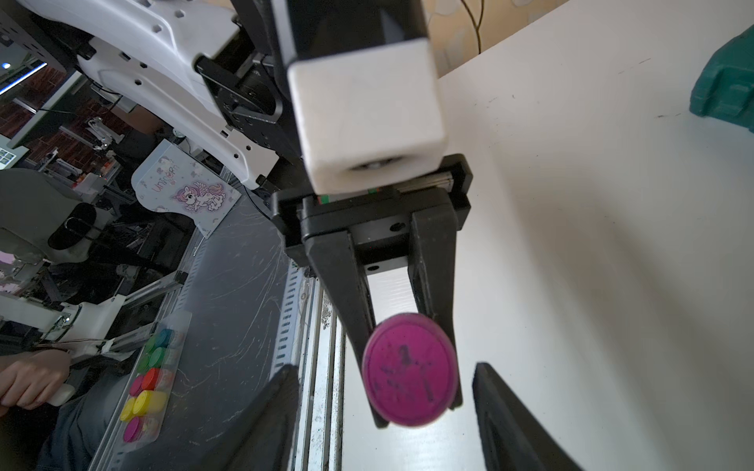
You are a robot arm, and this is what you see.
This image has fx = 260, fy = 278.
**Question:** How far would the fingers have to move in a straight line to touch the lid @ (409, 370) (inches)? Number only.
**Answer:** 0.4

